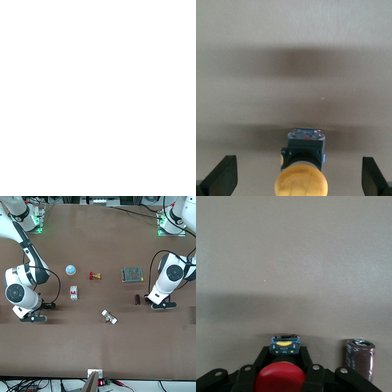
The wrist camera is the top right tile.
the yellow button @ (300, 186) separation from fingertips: 0.020 metres.
